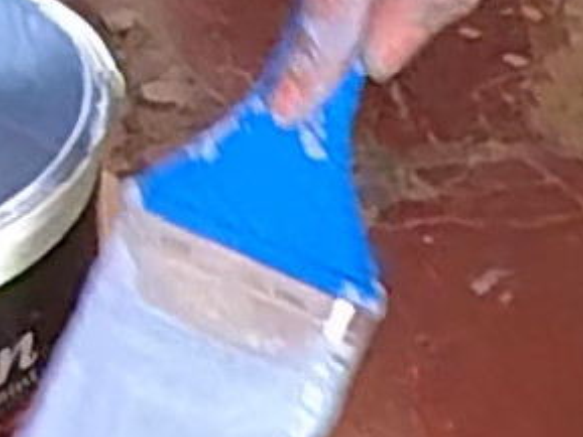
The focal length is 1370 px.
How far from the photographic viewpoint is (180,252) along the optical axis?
1.147ft

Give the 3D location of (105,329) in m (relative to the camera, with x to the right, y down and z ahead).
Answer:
(-0.048, 0.029, 0.352)

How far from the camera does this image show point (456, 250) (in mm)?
741

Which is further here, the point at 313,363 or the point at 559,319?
the point at 559,319

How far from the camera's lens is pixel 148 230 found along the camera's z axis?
35.4cm

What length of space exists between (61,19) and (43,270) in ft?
0.361

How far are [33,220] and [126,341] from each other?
0.112m

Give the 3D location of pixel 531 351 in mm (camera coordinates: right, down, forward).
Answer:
(119, 66, 697)

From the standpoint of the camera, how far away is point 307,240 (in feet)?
1.115

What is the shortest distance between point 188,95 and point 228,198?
490 millimetres

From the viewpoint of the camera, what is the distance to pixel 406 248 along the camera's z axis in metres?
0.735

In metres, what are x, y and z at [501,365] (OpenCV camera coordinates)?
(0.102, 0.072, 0.688)

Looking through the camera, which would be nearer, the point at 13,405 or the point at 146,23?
the point at 13,405

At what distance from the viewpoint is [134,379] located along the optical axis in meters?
0.346

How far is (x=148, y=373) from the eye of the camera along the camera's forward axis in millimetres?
345

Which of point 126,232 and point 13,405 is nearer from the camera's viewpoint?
point 126,232

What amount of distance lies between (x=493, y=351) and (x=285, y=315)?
0.371m

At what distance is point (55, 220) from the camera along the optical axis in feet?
1.495

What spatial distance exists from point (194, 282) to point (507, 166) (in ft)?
1.571

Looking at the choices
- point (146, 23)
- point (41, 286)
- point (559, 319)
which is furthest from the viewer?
point (146, 23)

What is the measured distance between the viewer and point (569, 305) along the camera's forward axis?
2.368 ft

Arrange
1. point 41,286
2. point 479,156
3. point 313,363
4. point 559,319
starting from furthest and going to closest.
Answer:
point 479,156 > point 559,319 > point 41,286 > point 313,363
